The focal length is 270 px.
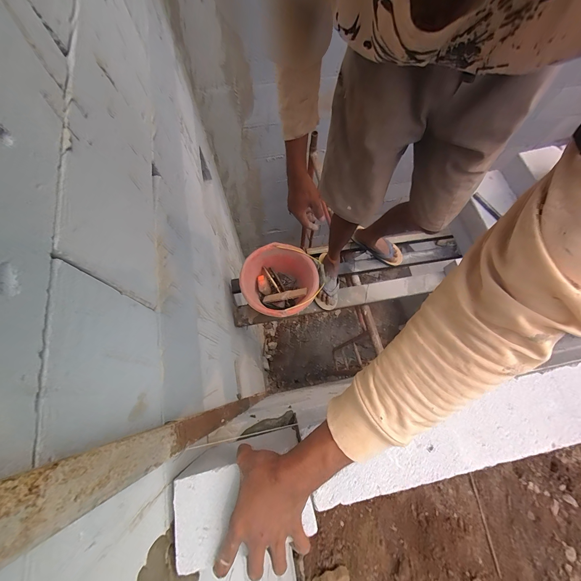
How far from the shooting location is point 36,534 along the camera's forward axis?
0.469ft

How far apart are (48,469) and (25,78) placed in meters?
0.32

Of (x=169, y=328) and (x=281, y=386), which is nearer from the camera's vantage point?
(x=169, y=328)

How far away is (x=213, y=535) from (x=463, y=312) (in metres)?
0.39

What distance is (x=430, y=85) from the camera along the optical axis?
1.664 ft

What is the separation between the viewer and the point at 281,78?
18.01 inches

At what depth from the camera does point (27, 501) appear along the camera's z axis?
142 mm

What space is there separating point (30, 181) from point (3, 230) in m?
0.06

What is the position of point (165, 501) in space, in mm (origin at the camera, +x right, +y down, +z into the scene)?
(-160, 269, 344)

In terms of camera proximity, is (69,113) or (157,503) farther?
(157,503)

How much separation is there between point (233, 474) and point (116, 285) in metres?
0.29

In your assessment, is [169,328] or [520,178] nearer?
[169,328]

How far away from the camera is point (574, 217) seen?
0.16 meters

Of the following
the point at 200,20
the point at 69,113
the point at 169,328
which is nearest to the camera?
the point at 69,113

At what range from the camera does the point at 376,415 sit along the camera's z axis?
243mm

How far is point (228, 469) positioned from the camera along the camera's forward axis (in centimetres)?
35.9

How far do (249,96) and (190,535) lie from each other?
155.3 centimetres

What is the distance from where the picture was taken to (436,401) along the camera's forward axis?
0.734 feet

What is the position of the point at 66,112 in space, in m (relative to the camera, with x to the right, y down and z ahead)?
(-0.238, -0.189, 0.287)

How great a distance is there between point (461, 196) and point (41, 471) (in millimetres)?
855

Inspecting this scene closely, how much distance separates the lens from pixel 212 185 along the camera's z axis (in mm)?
1368

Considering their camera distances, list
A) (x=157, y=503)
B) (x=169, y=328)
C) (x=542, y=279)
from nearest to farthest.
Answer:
(x=542, y=279), (x=157, y=503), (x=169, y=328)

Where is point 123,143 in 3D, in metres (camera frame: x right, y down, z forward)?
(-0.250, -0.220, 0.404)
